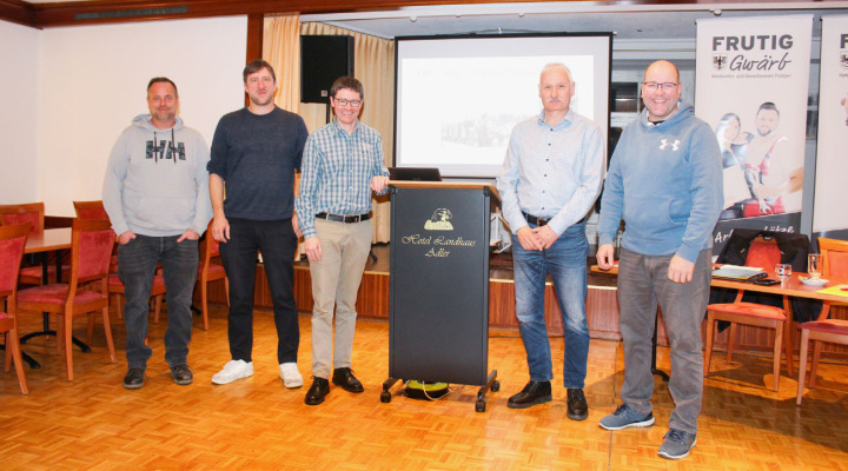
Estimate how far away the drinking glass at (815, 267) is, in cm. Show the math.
Endpoints: (814, 253), (814, 278)
Physical size: about 13.2 cm
Size in the image = 278 - 253 = 25 px
Focal length: about 660 px
Depth = focal length * physical size / size in the image = 660 * 13.2 / 25 = 348.5 cm
